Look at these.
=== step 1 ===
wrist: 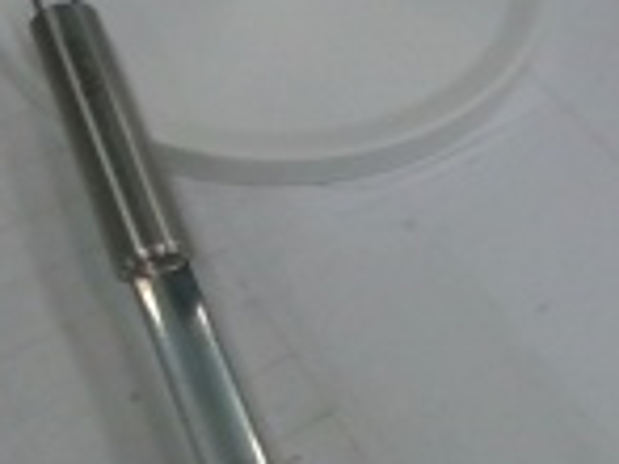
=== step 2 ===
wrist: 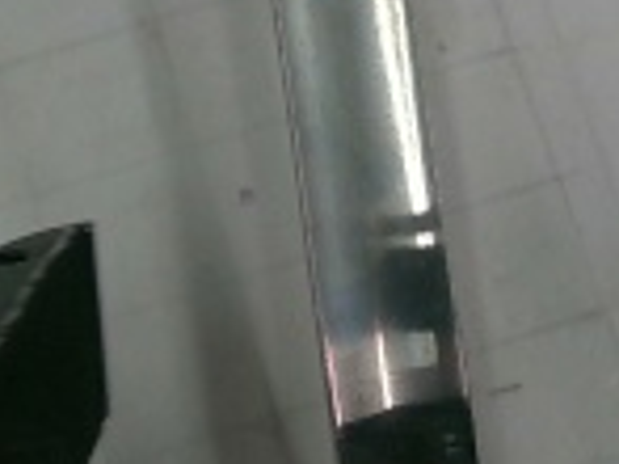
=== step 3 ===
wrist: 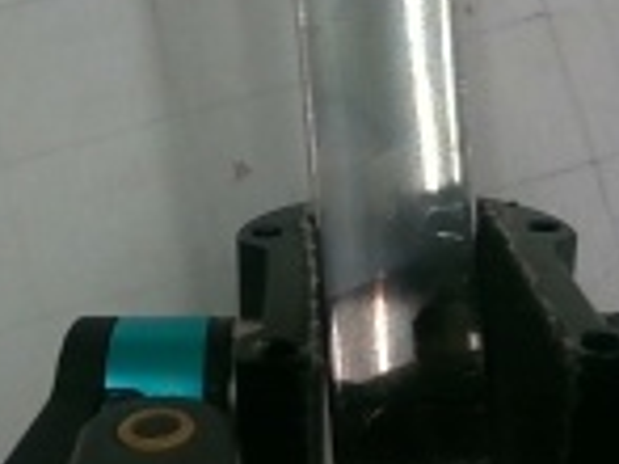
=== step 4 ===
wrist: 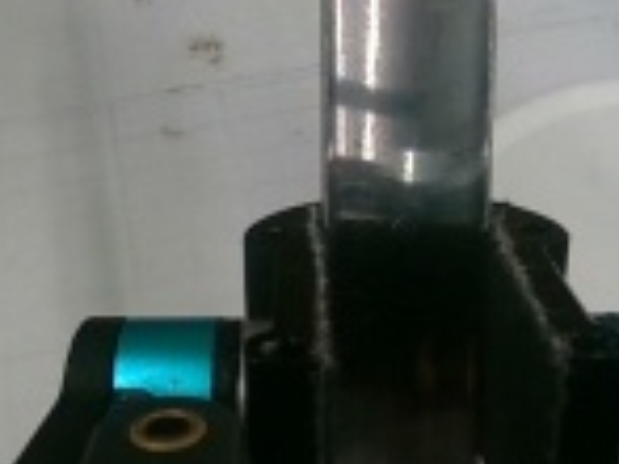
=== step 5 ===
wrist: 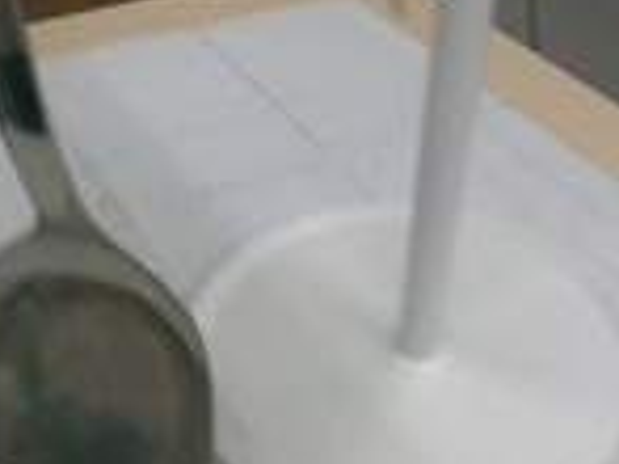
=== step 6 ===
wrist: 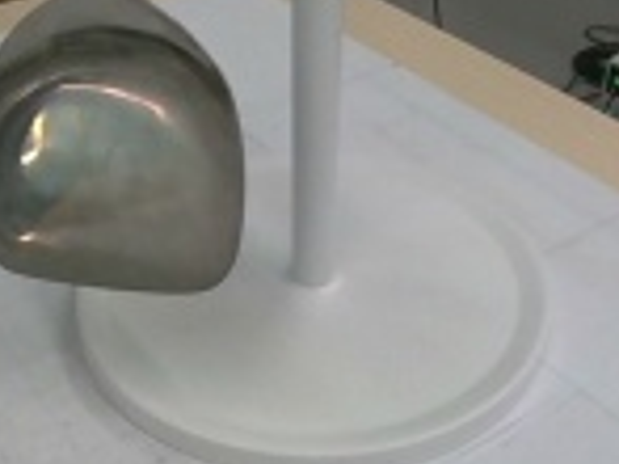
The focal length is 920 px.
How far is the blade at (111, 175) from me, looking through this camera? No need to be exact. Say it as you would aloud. twenty-eight centimetres
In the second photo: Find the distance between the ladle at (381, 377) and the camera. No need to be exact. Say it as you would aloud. eleven centimetres
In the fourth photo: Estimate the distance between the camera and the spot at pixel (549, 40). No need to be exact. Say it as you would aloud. forty-three centimetres
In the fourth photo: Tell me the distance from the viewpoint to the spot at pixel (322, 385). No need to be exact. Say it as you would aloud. eight centimetres
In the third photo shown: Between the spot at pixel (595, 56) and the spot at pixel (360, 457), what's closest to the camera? the spot at pixel (360, 457)
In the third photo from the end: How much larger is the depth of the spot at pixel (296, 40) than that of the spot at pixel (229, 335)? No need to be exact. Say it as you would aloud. thirty-four centimetres
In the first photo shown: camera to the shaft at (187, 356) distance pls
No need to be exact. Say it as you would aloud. twenty-four centimetres
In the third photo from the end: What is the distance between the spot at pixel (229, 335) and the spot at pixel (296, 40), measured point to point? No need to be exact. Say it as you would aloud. thirty-six centimetres
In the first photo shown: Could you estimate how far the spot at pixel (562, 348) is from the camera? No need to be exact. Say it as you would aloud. twenty-six centimetres
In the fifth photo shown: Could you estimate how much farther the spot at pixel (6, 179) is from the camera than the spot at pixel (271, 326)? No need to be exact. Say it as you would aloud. eleven centimetres
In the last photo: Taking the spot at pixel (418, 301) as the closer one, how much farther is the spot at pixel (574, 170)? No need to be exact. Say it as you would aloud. eleven centimetres
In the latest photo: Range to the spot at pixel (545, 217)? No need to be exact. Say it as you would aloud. forty-seven centimetres
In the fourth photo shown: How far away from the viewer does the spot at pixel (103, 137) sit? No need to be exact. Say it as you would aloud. thirty-nine centimetres
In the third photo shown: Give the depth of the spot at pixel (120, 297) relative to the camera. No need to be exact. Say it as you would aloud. eleven centimetres
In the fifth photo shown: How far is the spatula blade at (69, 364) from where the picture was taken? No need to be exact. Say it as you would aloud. twenty-eight centimetres
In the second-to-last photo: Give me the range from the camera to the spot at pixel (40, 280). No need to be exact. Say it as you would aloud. twenty-seven centimetres
